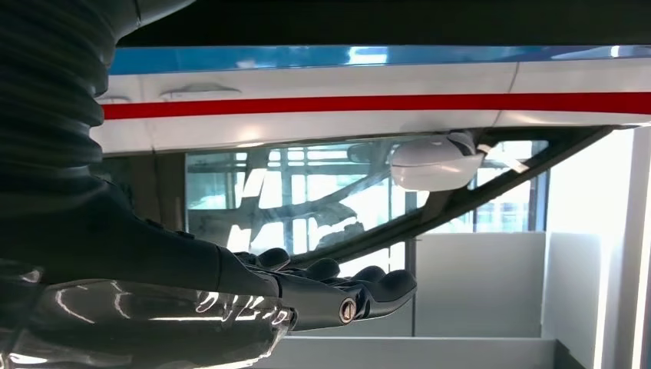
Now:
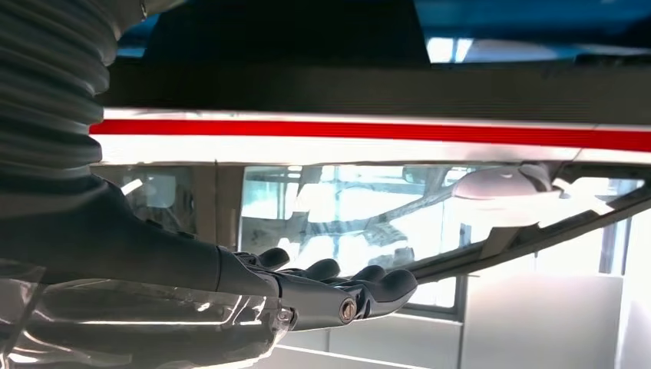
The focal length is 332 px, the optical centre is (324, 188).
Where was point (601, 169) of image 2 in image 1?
[515, 133]
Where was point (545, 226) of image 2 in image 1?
[474, 188]
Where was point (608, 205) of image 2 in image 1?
[524, 164]
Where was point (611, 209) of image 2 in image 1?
[527, 167]
